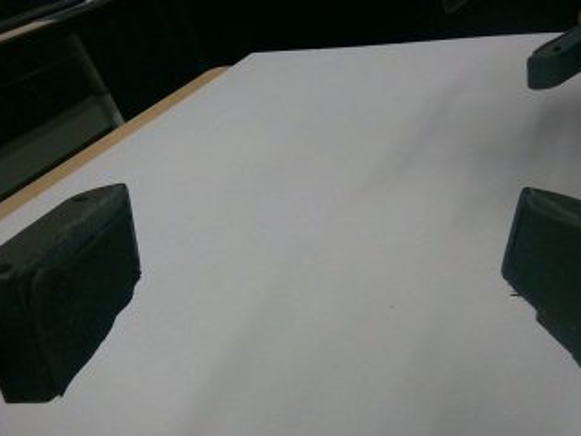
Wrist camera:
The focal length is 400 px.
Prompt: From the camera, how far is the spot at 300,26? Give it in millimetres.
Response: 1353

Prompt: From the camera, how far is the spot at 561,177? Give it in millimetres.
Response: 259

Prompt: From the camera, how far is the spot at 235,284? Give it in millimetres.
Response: 250

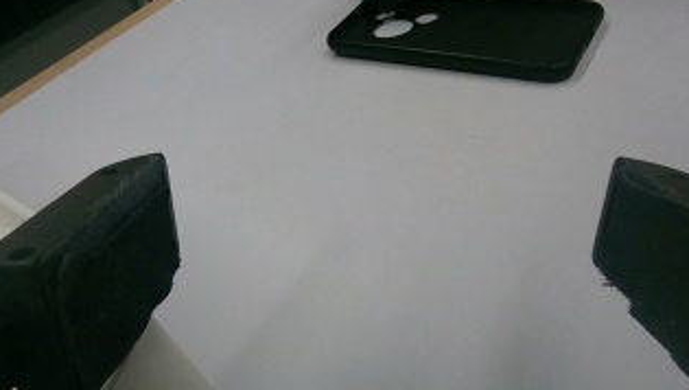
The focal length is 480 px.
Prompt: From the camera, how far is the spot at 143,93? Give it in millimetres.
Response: 373

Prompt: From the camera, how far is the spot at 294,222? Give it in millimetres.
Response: 231

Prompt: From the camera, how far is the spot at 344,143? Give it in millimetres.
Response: 265

